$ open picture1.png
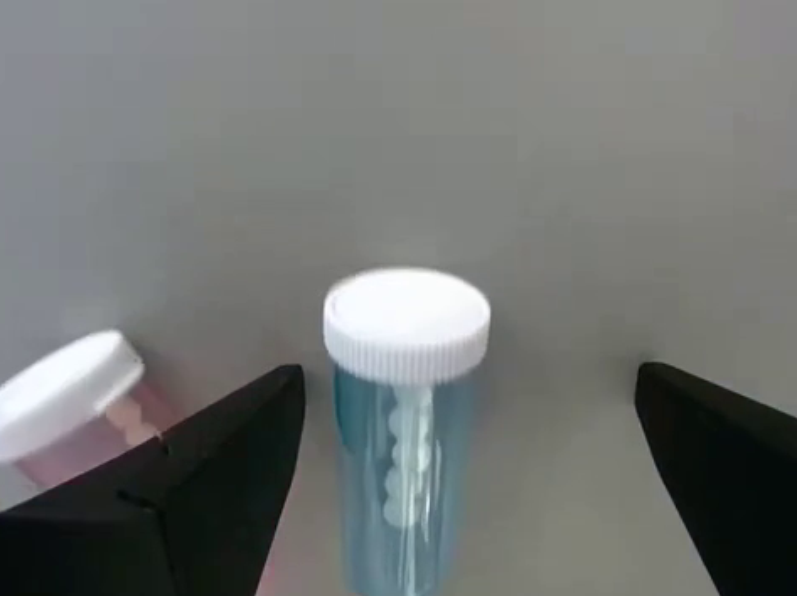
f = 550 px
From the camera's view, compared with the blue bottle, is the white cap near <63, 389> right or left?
Left
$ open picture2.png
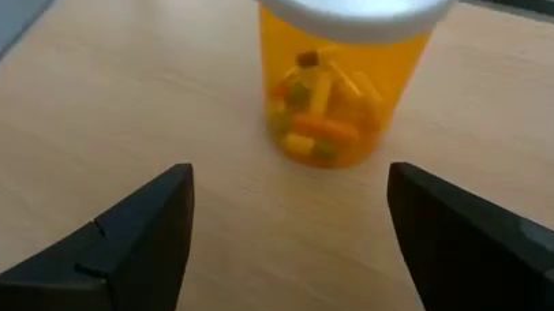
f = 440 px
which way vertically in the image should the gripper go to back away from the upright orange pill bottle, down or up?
Down
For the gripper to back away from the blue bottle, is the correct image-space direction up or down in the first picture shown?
Down
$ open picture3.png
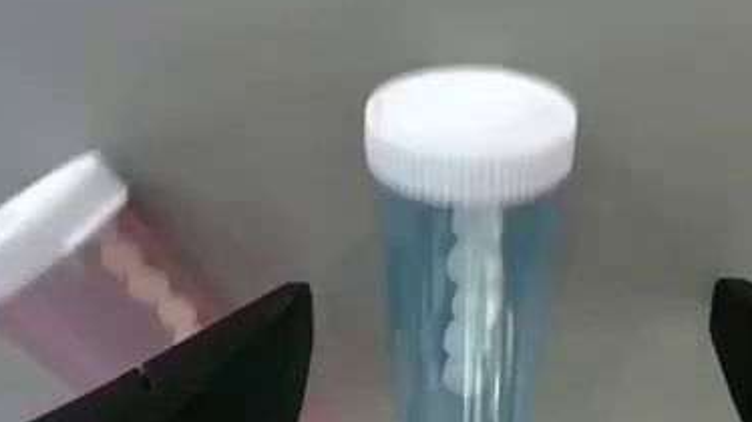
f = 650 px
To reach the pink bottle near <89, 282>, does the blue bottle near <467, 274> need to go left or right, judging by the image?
Left
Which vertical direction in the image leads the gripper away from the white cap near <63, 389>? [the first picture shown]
Down
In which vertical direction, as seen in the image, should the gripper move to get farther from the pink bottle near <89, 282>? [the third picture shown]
Down
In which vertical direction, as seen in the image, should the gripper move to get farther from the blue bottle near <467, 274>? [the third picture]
Down
